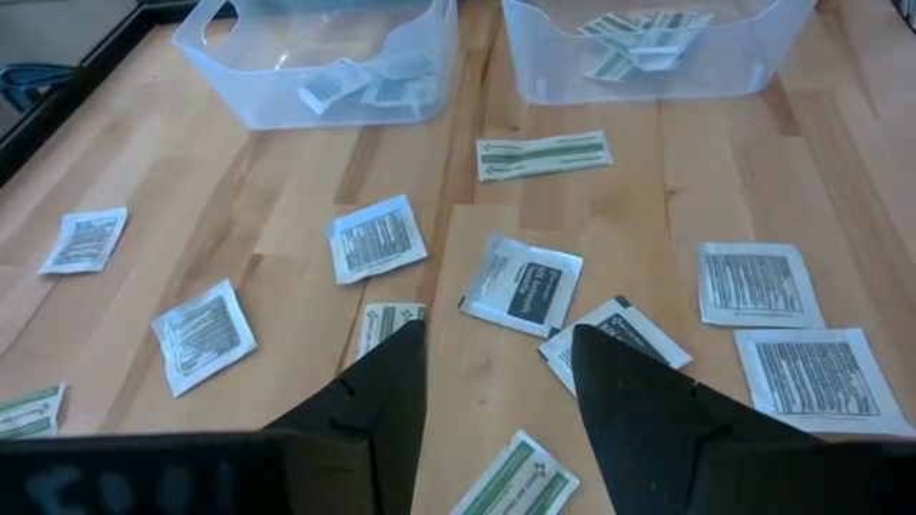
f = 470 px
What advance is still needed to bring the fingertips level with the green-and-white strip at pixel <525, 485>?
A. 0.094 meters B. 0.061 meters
B.
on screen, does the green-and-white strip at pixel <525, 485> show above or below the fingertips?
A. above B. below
B.
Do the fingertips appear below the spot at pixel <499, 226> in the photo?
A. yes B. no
A.
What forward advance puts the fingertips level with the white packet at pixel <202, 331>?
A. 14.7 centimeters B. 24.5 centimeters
A.
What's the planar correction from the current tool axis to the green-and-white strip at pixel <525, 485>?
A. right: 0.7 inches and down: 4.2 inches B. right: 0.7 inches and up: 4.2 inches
A.
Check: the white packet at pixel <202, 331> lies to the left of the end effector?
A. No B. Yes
B.
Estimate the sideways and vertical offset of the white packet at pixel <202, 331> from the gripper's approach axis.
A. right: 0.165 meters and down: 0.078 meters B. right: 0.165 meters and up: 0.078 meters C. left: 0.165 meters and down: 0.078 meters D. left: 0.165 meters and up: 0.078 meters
C.
